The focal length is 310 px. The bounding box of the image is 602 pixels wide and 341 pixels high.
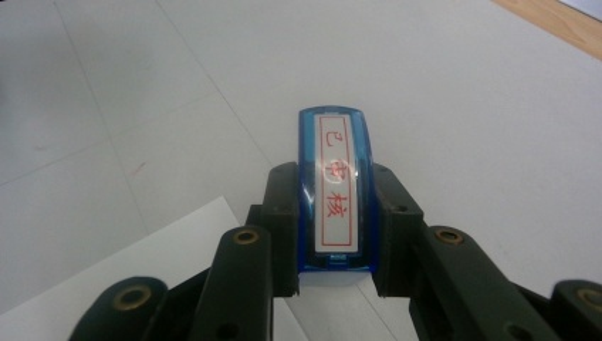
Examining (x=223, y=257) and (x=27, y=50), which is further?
(x=27, y=50)

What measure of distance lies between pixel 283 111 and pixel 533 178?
0.19 metres

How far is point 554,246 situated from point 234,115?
0.23m

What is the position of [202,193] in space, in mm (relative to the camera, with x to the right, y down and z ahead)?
(-67, 16, 210)

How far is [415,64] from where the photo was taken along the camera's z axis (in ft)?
0.90

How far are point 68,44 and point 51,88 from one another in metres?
0.06

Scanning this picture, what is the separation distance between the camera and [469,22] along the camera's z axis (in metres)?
0.31

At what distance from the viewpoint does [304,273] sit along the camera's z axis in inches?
3.44

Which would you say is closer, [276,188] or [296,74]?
[276,188]

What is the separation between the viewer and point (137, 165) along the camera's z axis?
0.731 feet

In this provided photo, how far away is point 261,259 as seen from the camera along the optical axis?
6.4 cm

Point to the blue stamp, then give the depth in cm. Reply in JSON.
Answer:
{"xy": [337, 189], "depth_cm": 9.0}

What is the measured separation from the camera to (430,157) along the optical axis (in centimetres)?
22.3

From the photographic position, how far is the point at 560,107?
0.25 metres

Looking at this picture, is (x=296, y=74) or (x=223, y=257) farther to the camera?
(x=296, y=74)

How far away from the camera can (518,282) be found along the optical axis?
0.18 m

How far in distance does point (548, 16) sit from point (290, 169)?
1.240ft

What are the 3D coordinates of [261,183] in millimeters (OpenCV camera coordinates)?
(-26, 10, 213)
